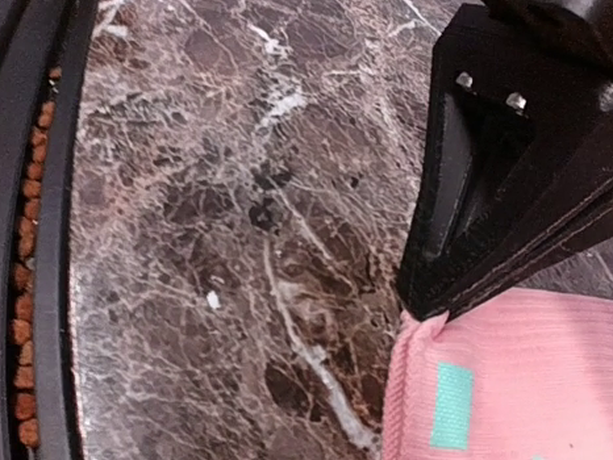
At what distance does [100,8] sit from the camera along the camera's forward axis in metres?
0.196

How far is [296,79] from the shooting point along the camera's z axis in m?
0.188

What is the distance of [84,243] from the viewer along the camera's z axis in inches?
4.90

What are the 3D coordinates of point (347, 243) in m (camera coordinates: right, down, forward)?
(0.013, 0.004, 0.144)

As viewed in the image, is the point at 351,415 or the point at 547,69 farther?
the point at 351,415

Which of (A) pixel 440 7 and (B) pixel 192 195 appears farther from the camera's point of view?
(A) pixel 440 7

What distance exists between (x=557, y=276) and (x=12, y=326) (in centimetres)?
18.9

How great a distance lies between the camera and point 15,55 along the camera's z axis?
165mm

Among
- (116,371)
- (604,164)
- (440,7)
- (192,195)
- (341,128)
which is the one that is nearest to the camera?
(604,164)

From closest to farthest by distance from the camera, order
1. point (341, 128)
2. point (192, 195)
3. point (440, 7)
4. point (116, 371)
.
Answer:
point (116, 371), point (192, 195), point (341, 128), point (440, 7)

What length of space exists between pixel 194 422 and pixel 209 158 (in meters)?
0.088

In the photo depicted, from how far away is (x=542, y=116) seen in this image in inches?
3.29

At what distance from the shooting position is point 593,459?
0.362 feet

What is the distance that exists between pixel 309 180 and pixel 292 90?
0.166 ft

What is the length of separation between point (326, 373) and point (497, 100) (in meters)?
0.084

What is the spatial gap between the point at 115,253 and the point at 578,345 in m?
0.154

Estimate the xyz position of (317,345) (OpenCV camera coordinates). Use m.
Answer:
(0.003, 0.032, 0.122)

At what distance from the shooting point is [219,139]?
0.159m

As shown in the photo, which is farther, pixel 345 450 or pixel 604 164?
pixel 345 450

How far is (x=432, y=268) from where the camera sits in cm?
11.7

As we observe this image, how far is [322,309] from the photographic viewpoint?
12.9 centimetres

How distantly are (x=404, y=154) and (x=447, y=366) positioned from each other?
0.293 ft

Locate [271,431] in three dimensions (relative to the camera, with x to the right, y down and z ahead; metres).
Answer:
(-0.009, 0.051, 0.106)
